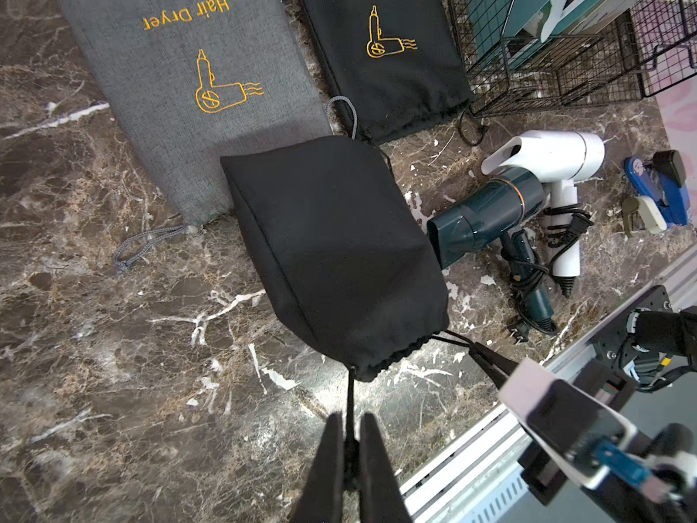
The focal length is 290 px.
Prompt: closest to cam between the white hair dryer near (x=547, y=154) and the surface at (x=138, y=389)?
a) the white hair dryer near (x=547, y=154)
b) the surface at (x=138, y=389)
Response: b

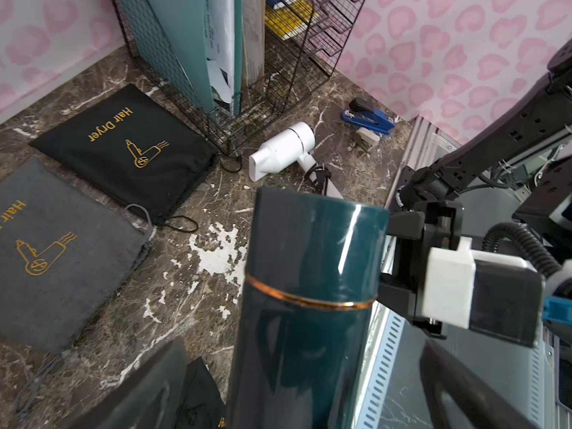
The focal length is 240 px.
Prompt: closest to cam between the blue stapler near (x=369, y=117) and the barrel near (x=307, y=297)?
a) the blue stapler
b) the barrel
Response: b

